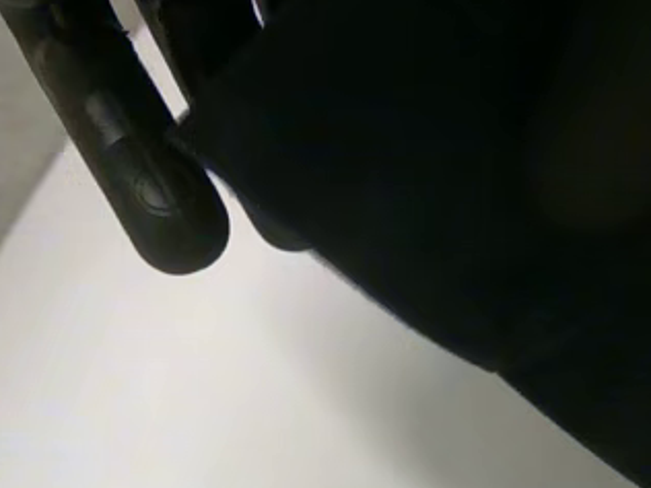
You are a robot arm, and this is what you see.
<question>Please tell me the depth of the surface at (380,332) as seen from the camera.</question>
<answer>0.245m</answer>
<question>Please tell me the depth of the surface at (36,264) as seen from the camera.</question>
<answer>0.513m</answer>
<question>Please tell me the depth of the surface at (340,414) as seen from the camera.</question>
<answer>0.239m</answer>
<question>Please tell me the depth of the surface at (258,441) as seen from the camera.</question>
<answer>0.261m</answer>
